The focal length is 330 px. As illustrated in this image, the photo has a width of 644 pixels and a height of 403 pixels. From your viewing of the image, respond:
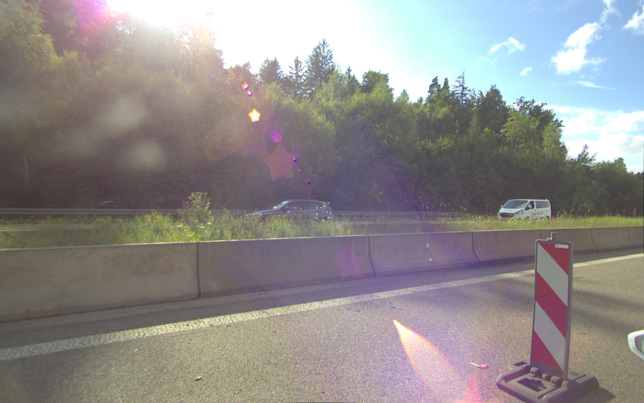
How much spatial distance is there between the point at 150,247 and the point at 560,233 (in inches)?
498

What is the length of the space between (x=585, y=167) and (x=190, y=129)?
7568 cm

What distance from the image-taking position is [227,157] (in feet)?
89.2

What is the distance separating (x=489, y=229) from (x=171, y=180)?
21.0 m

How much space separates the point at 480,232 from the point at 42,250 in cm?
939

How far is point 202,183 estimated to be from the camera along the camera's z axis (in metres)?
26.0

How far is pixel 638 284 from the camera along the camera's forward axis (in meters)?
6.63

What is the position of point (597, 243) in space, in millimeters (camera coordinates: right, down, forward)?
(10356, 1439, 12543)

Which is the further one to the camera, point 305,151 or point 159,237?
point 305,151

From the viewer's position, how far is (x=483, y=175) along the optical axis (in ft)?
146

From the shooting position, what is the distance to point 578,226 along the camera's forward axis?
12.3 m

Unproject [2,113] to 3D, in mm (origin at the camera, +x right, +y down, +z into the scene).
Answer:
(-18835, -5110, 19336)

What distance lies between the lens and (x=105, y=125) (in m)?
23.1

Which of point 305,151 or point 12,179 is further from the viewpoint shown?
point 305,151

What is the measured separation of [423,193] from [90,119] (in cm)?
3165

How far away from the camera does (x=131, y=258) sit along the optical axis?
4.89 meters

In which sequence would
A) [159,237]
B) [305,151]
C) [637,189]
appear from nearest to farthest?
[159,237] → [305,151] → [637,189]

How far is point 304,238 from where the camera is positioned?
6.38m

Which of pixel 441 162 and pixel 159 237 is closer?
pixel 159 237

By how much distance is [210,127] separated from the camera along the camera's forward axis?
1023 inches

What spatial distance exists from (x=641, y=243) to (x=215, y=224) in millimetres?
17210

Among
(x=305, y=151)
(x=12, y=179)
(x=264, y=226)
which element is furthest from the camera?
(x=305, y=151)

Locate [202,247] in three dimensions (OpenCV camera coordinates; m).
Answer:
(-2.02, 0.69, 5.43)
